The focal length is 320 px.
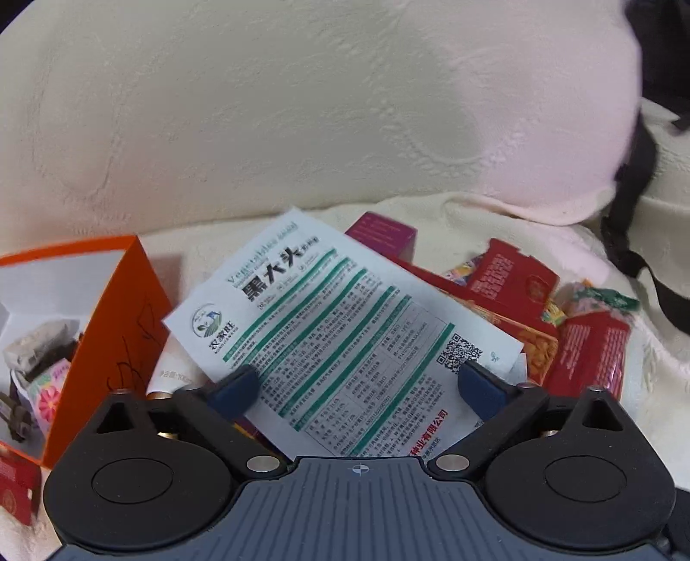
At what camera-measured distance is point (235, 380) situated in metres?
0.111

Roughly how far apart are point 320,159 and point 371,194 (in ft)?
0.163

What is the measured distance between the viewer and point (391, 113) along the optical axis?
20.8 cm

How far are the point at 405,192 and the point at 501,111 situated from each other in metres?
0.107

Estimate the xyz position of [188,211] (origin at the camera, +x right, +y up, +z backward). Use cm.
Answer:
(-14.3, 6.9, -24.9)

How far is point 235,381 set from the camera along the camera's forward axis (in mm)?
111

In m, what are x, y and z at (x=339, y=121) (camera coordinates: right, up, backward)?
(-0.010, 0.122, -0.209)

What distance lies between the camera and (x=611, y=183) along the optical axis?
0.255 metres

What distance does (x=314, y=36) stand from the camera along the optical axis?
6.58 inches

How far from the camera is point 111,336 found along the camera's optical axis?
0.162m

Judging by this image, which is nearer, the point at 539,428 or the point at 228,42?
the point at 539,428

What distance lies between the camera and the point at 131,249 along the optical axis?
0.187m

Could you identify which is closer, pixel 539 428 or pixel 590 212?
pixel 539 428

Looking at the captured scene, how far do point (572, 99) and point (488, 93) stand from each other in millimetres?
92

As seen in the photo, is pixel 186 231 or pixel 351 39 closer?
pixel 351 39

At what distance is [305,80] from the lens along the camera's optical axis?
0.188 metres

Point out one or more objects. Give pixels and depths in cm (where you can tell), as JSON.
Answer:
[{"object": "white seed packet", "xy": [340, 340]}, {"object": "cream embossed cloth", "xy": [301, 108], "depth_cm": 20.1}, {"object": "open orange box", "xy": [116, 319], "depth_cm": 16.9}, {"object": "red sausage-shaped pack", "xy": [591, 353]}]

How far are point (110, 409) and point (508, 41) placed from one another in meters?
0.312
